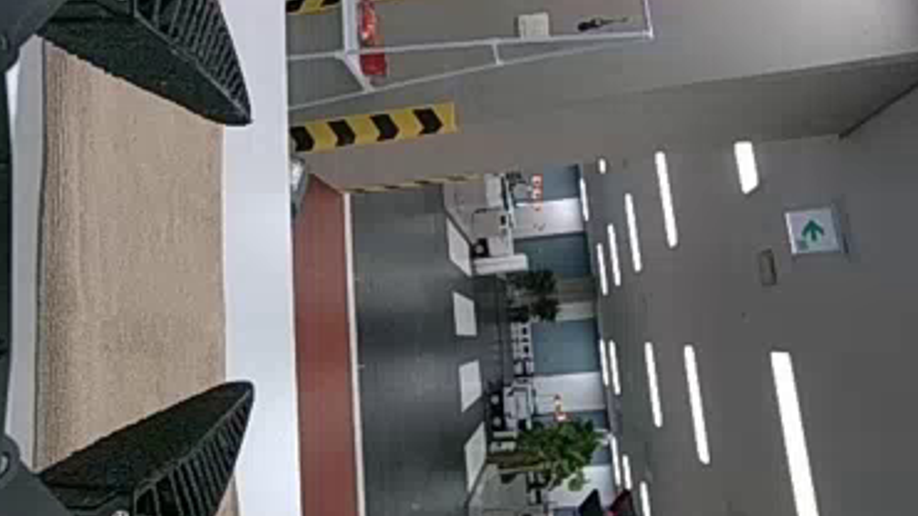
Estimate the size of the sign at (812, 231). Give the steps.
True size ~ 23.2 cm
Edge pixels: (789, 234), (836, 228)
Size in pixels = sqrt((836 - 789)**2 + (234 - 228)**2) = 47 px
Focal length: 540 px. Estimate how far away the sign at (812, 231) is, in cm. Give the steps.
Distance from the camera = focal length * true size / size in pixels = 540 * 23.2 / 47 = 266.6 cm
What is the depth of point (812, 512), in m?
3.465
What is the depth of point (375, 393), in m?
3.586
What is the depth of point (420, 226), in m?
5.395
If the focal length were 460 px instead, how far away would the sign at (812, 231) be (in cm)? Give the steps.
Distance from the camera = focal length * true size / size in pixels = 460 * 23.2 / 47 = 227.1 cm
